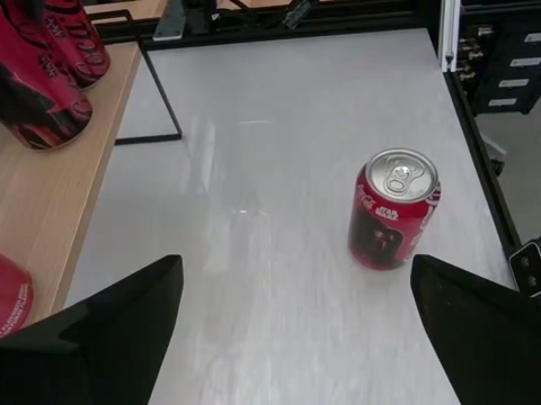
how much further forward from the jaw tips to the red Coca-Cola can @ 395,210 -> About 161mm along the axis.
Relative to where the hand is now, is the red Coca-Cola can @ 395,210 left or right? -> I'd say right.
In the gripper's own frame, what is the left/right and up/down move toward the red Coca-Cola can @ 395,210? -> You'd move 91mm right and 42mm down.
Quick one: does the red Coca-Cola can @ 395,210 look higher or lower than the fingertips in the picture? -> The red Coca-Cola can @ 395,210 is higher in the picture.
